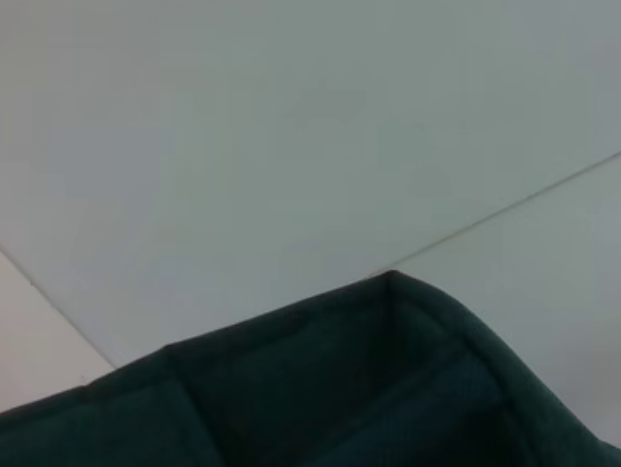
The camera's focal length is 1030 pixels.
(1) How far does the camera sit from pixel (408, 185)? (Unit: millimeters) Digits only.
Solution: 643
(2) please estimate depth for pixel (475, 84)
(Unit: millimeters) Digits only.
Solution: 589
(3) i need the depth for pixel (143, 304)
(Unit: millimeters) Digits only.
Solution: 644
(4) Estimate, in the real 3D scene, the distance from pixel (19, 136) to pixel (470, 153). (Unit: millimeters) Digits only.
Solution: 277
